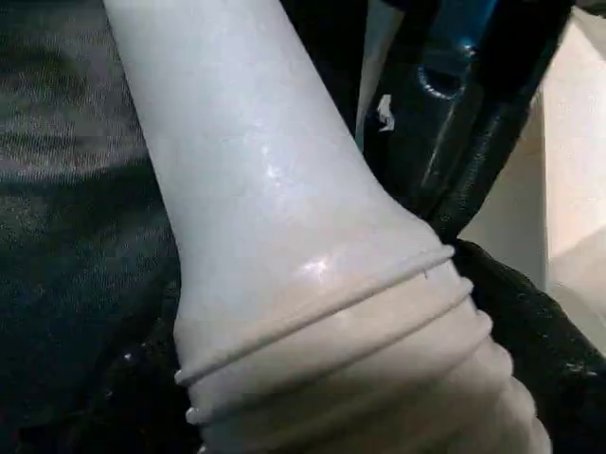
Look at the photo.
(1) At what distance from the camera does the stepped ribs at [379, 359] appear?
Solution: About 5.4 cm.
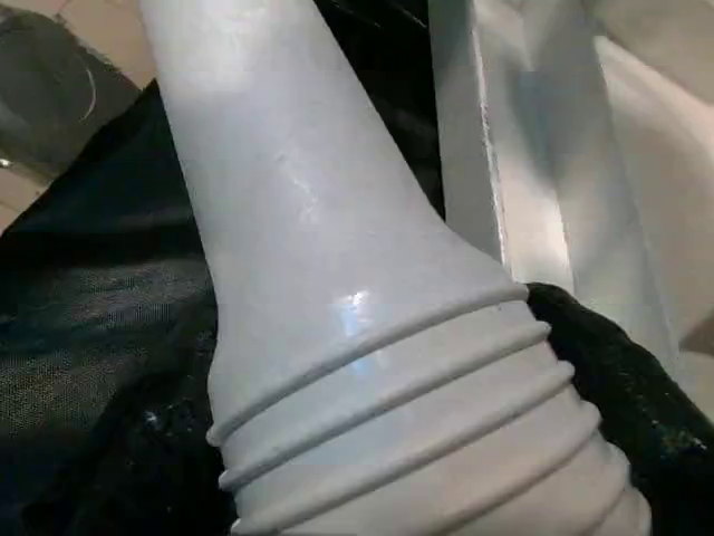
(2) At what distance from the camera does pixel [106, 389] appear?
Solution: About 12.0 cm.
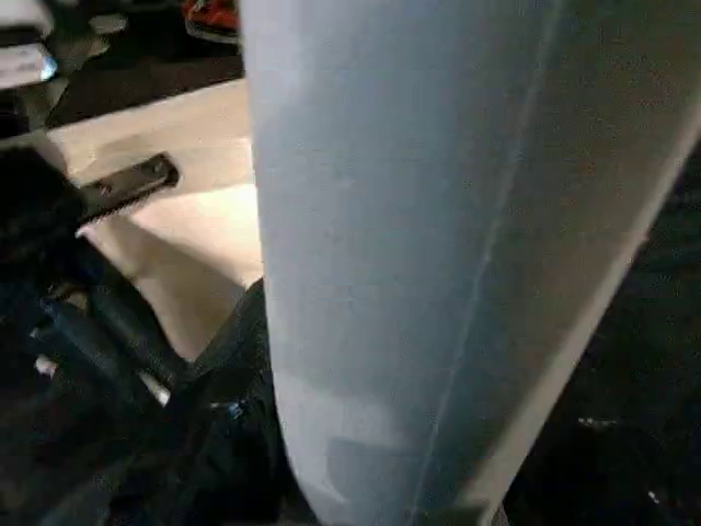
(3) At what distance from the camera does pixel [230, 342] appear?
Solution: About 7.3 cm.
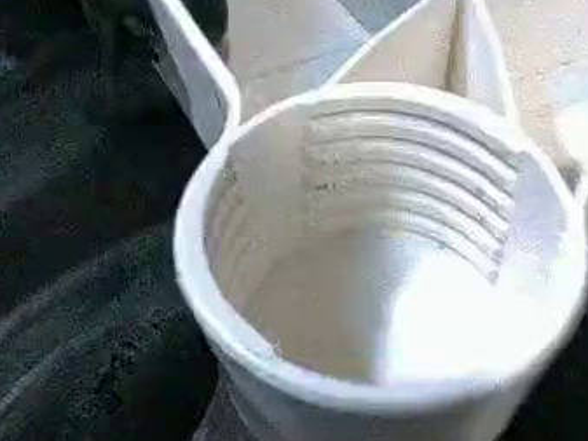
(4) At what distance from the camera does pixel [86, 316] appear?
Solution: About 16.4 cm.
